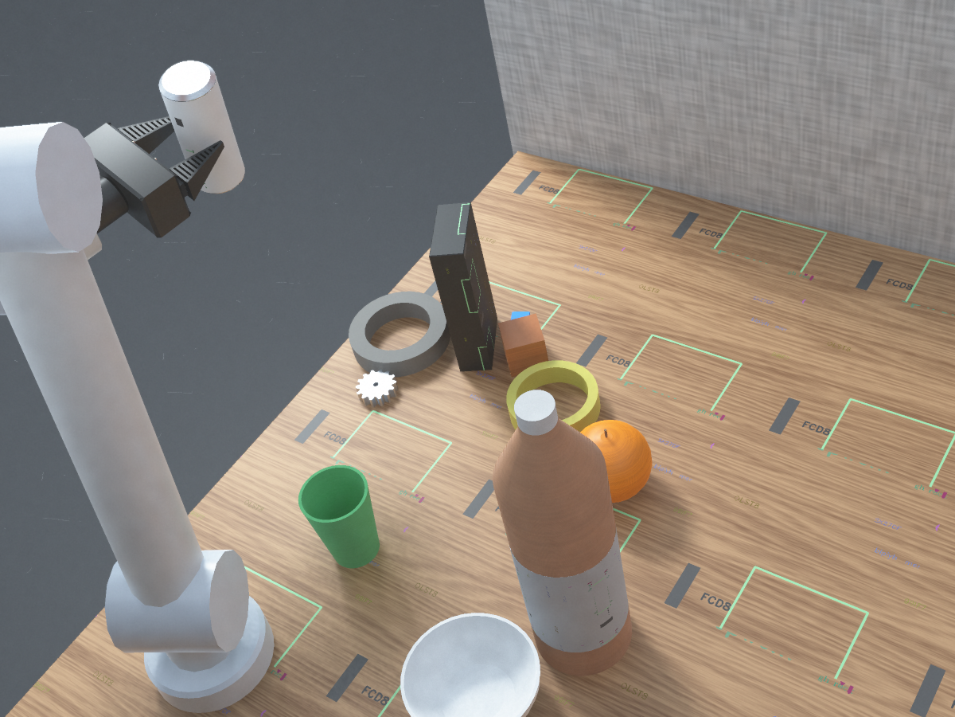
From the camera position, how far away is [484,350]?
132.7cm

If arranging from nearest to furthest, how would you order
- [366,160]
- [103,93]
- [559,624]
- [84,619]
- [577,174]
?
[559,624] < [577,174] < [84,619] < [366,160] < [103,93]

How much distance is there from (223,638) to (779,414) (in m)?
0.58

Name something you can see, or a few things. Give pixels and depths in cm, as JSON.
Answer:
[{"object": "can", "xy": [202, 121], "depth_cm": 114.6}]

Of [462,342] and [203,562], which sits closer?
[203,562]

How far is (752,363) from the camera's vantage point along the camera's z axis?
50.76 inches

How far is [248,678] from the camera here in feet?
3.64

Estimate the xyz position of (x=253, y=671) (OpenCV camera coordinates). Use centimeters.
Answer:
(-20.3, 28.3, 111.0)

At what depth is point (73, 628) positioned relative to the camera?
224.2 cm

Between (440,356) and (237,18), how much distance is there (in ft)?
8.64

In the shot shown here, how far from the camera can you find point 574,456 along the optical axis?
90.5 cm

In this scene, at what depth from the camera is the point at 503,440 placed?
50.25 inches

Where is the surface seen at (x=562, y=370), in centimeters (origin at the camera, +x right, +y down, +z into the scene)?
(9.0, 1.3, 130.4)

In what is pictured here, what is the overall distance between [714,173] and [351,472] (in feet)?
1.94

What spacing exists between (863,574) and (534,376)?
1.294 ft

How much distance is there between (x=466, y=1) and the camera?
3.54 meters

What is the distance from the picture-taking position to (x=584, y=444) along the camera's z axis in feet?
3.02

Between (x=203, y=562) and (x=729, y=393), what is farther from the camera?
(x=729, y=393)
